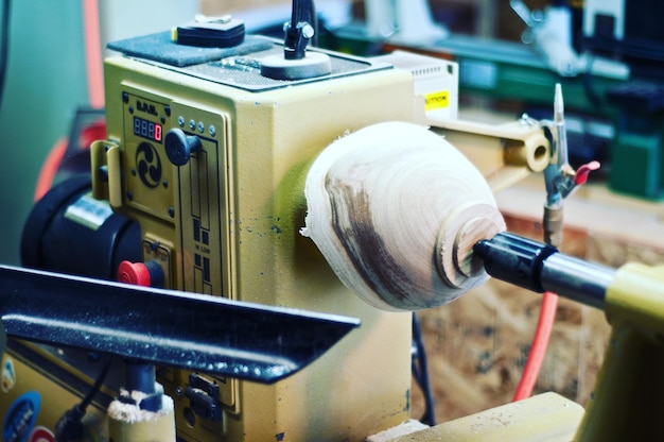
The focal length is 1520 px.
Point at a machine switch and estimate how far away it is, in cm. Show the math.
Location: (140, 273)
Opposite edges: (118, 271), (162, 275)
Size in pixels = √((162 - 118)² + (275 - 271)²) = 44 px
True size ≈ 6.1 cm
Depth = focal length × true size / size in pixels = 1520 × 6.1 / 44 = 210.7 cm
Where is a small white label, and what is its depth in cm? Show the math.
Location: (89, 211)
Opposite edges: (65, 210), (112, 213)
Size in pixels = √((112 - 65)² + (213 - 210)²) = 47 px
True size ≈ 7.1 cm
Depth = focal length × true size / size in pixels = 1520 × 7.1 / 47 = 229.6 cm
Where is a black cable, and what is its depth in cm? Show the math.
Location: (422, 373)
Opposite edges: (413, 312), (431, 425)
Size in pixels = √((431 - 413)² + (425 - 312)²) = 114 px
True size ≈ 18.3 cm
Depth = focal length × true size / size in pixels = 1520 × 18.3 / 114 = 244.0 cm
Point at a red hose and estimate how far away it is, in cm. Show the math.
Location: (538, 346)
Opposite edges: (522, 398), (554, 293)
Size in pixels = √((554 - 522)² + (398 - 293)²) = 110 px
True size ≈ 15.9 cm
Depth = focal length × true size / size in pixels = 1520 × 15.9 / 110 = 219.7 cm
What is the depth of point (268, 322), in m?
1.671
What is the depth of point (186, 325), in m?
1.699
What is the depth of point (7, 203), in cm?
318.4
